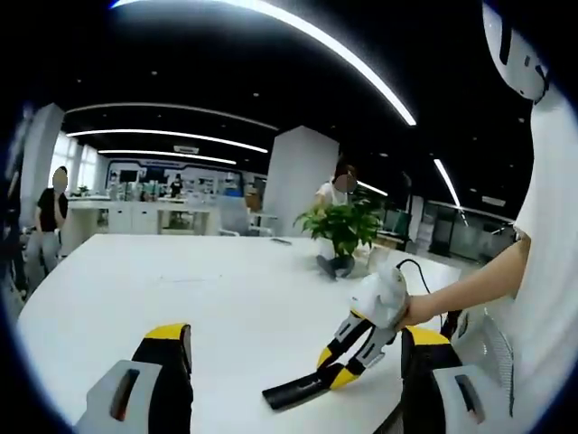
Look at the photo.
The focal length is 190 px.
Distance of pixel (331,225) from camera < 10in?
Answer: no
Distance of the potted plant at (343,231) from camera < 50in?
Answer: yes
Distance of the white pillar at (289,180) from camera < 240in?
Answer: yes
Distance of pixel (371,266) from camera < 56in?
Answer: yes
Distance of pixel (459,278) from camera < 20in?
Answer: no
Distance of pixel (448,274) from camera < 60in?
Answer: yes
